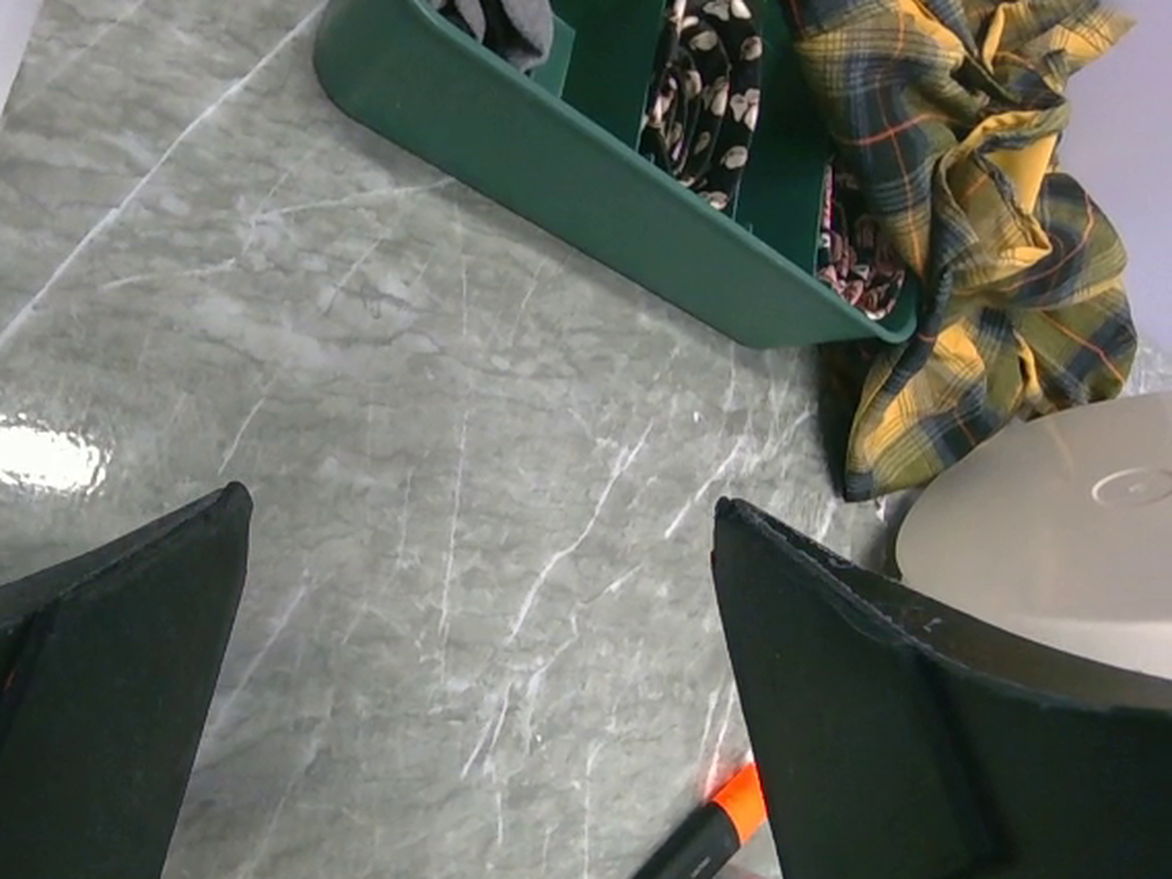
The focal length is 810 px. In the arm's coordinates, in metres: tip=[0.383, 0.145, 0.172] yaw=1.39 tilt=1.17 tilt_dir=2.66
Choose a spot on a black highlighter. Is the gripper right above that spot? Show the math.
Black highlighter: pixel (697, 855)
Spot straight below the gripper: (231, 538)
Error right in the image ≈ 0.220 m
Error up in the image ≈ -0.137 m
Image right, in the arm's axes = (cos(yaw), sin(yaw)) = (cos(1.39), sin(1.39)) = (0.180, 0.984)
Image up, in the arm's axes = (-sin(yaw), cos(yaw)) = (-0.984, 0.180)
Move = error right × image right + error up × image up = 0.220 × (0.180, 0.984) + (-0.137) × (-0.984, 0.180) = (0.174, 0.192) m
New position = tip + move = (0.383, 0.145) + (0.174, 0.192) = (0.557, 0.337) m
Length of the move = √(0.174² + 0.192²) = 0.259 m
Lined up (within 0.02 m)? 0.259 ≥ 0.02, so no
